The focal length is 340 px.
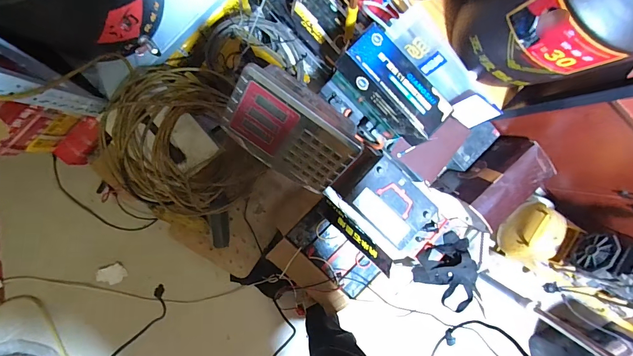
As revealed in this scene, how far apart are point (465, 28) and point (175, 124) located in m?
0.791

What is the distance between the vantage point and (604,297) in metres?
1.122

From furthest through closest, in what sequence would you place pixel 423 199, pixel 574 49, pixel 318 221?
pixel 318 221, pixel 423 199, pixel 574 49

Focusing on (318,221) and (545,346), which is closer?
(318,221)

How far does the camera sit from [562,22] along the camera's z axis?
1.942ft

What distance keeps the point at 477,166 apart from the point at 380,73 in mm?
552

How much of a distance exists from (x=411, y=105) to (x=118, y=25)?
702mm

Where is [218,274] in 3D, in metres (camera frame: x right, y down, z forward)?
(-0.360, 0.355, 1.249)

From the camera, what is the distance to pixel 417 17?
0.854m

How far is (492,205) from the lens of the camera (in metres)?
1.077

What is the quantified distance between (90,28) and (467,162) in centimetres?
117.0

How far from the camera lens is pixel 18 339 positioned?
1167mm

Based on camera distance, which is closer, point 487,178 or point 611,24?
point 611,24

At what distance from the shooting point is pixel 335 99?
106.4 centimetres

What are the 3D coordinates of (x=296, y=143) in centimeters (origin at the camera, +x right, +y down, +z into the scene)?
(-3.6, -6.3, 61.1)

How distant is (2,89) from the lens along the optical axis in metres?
0.576

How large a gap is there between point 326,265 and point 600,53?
2.761ft

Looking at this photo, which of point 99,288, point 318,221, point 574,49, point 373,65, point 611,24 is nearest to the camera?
point 611,24

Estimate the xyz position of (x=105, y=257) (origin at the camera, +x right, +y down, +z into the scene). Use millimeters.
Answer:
(-742, 280, 1196)

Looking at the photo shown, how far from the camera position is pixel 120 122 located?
2.788 feet

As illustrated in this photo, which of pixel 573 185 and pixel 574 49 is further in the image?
pixel 573 185

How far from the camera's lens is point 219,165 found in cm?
100.4

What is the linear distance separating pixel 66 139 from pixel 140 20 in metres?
0.425
